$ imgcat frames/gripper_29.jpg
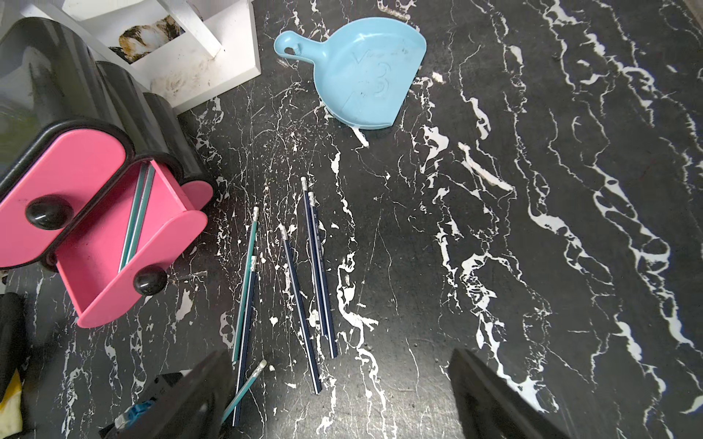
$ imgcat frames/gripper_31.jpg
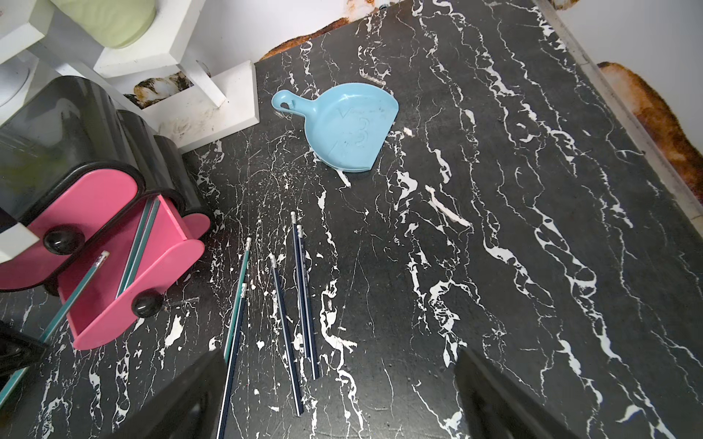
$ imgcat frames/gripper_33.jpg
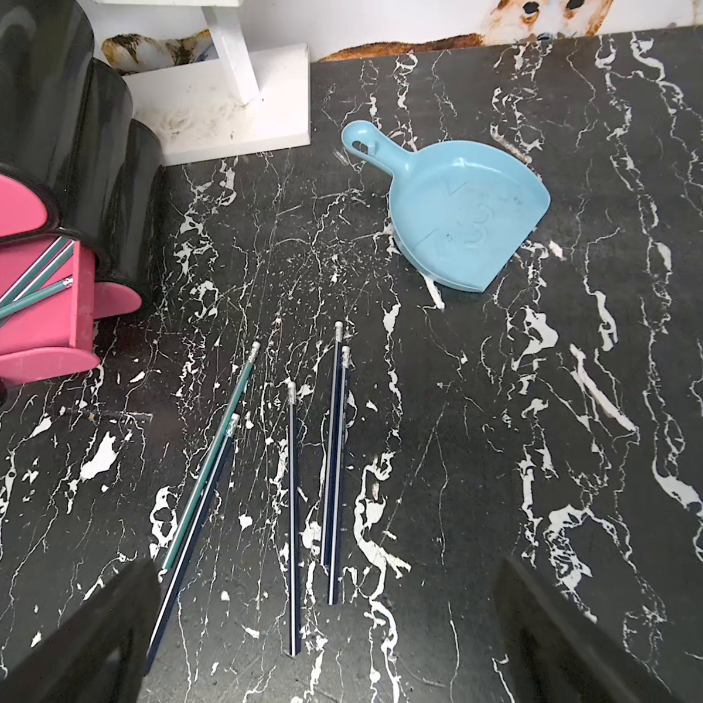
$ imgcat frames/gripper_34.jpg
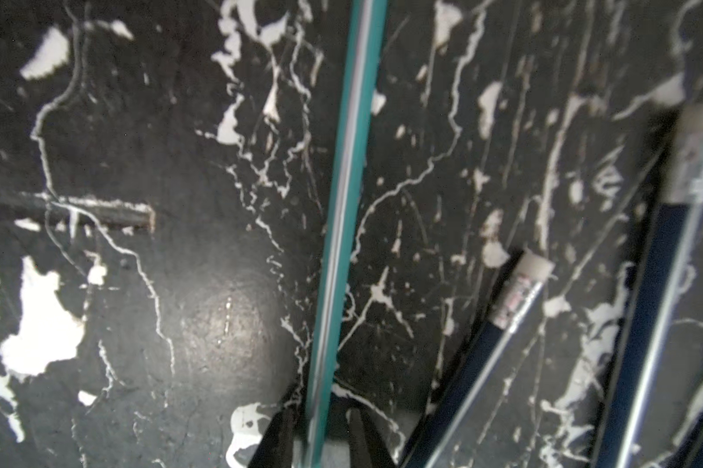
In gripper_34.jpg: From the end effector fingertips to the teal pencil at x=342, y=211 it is 6.5 cm.
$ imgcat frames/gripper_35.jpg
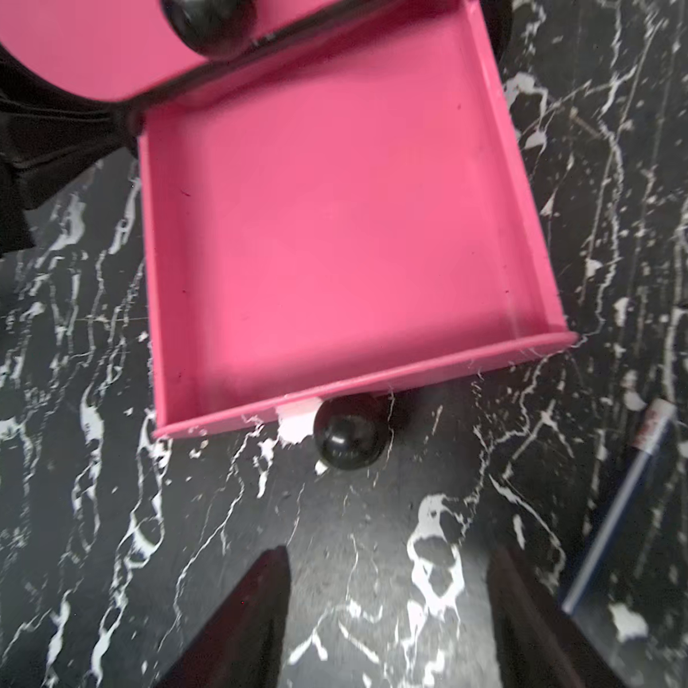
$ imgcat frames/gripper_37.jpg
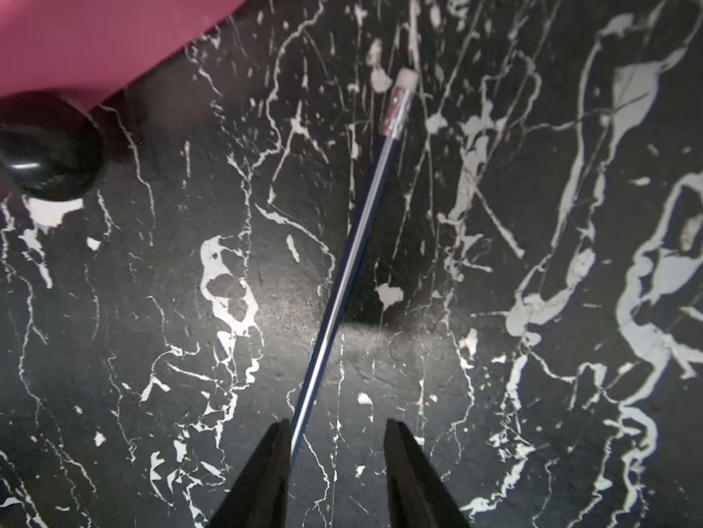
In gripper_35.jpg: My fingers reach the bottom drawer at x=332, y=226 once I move 3.1 cm left, 5.2 cm up and 13.9 cm forward.
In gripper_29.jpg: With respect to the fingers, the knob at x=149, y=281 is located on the left.
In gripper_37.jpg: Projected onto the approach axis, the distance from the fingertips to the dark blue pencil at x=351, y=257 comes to 4.4 cm.
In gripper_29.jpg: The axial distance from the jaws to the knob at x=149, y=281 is 14.7 cm.
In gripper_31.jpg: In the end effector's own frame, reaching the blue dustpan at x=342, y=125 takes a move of 0.2 cm left, 4.1 cm up and 36.2 cm forward.
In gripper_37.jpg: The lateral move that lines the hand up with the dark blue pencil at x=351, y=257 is 0.4 cm right.
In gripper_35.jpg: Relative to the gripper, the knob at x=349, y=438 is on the left.
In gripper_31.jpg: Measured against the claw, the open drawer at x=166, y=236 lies left.
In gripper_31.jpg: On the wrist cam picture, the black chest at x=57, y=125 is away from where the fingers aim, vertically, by 5.6 cm up.
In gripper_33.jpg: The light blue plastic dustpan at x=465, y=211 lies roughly 36.6 cm from the fingertips.
